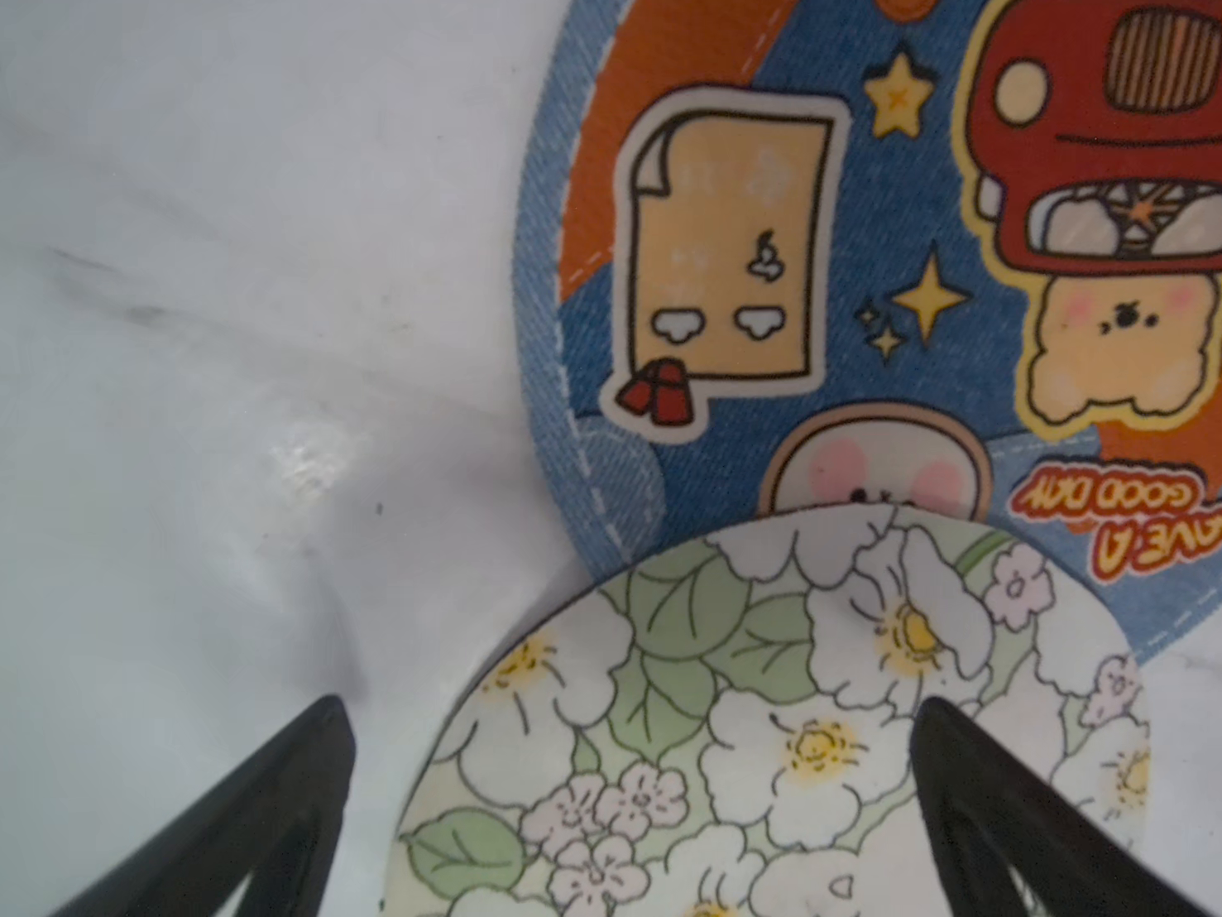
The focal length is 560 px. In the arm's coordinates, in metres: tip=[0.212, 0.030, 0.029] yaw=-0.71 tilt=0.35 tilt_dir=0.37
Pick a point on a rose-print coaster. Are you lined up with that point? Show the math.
Rose-print coaster: pixel (671, 763)
Where the gripper would land: (635, 691)
Gap right in the image: about 0.007 m
Gap up in the image: about -0.017 m
Image right, in the arm's axes = (cos(yaw), sin(yaw)) = (cos(-0.71), sin(-0.71)) = (0.758, -0.652)
Image up, in the arm's axes = (-sin(yaw), cos(yaw)) = (0.652, 0.758)
Move = gap right * image right + gap up * image up = 0.007 * (0.758, -0.652) + (-0.017) * (0.652, 0.758) = (-0.006, -0.017) m
Target = tip + move = (0.212, 0.030) + (-0.006, -0.017) = (0.206, 0.013) m
Distance to move = sqrt((-0.006)^2 + (-0.017)^2) = 0.018 m
Lined up (within 0.02 m)? 0.018 < 0.02, so yes
